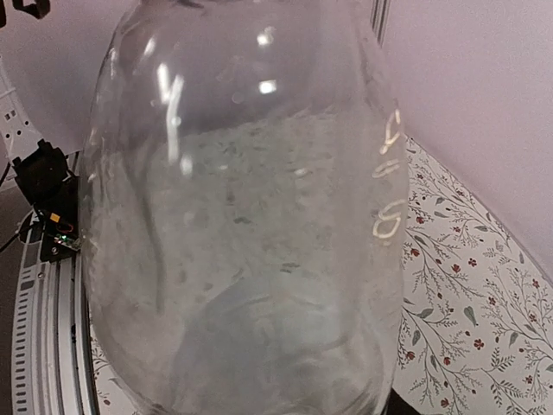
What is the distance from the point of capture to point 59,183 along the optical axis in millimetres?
375

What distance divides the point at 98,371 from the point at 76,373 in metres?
0.033

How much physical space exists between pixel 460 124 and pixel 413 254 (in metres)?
0.326

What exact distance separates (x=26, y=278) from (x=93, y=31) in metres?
0.463

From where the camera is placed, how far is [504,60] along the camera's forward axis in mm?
381

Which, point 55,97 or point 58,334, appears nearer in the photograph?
point 58,334

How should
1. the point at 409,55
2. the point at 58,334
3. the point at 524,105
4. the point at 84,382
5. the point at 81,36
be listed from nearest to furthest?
the point at 84,382
the point at 58,334
the point at 524,105
the point at 81,36
the point at 409,55

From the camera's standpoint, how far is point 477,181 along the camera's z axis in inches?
20.52

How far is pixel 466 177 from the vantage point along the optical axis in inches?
21.55

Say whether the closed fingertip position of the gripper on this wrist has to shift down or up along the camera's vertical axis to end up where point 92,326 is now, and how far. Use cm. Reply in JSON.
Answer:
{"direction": "down", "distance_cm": 10.3}

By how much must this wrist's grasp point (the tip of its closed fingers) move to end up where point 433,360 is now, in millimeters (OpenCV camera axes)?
(192, 139, 204)

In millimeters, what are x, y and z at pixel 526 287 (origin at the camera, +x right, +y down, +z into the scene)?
(421, 137, 361)

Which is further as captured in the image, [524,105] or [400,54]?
[400,54]

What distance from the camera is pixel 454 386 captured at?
26.9 centimetres

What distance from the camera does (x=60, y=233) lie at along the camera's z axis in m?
0.387

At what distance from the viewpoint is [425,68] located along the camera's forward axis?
565 mm

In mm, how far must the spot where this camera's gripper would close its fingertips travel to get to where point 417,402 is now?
290

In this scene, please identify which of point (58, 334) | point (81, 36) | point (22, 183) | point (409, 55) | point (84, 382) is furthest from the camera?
point (409, 55)

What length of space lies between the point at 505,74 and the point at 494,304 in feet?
1.317

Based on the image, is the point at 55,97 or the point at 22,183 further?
the point at 55,97

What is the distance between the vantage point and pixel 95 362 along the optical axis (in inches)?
10.85

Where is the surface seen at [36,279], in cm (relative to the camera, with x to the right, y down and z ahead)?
(-37.4, 11.4, 34.2)

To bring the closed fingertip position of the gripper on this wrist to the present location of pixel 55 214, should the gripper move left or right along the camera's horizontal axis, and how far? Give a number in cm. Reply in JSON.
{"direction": "left", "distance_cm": 36.0}

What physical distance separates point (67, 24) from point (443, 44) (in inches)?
29.97

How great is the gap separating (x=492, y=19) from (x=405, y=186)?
0.377 meters

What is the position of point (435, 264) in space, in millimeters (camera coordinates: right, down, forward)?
(242, 89, 402)

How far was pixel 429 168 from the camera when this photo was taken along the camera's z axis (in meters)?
0.574
